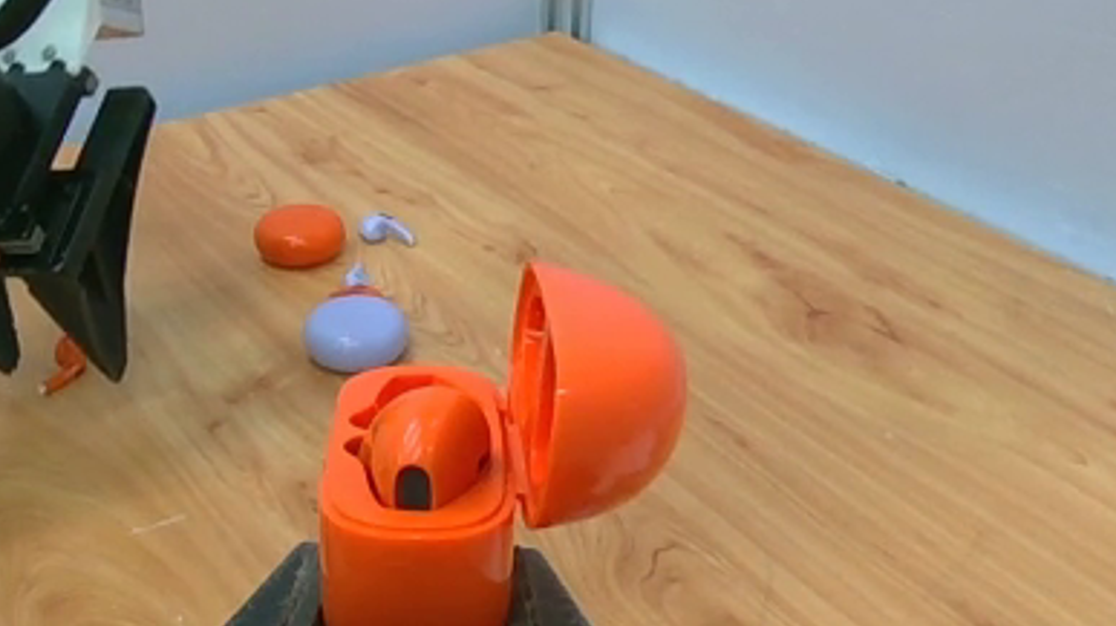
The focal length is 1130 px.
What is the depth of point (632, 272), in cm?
60.5
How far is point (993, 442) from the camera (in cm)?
48.7
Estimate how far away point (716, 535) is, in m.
0.44
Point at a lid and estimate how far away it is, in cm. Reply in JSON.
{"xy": [598, 364], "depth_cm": 11.0}
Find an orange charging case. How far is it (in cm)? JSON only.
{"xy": [583, 419], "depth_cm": 10.7}
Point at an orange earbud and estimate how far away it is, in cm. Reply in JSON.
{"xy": [425, 451], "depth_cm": 11.1}
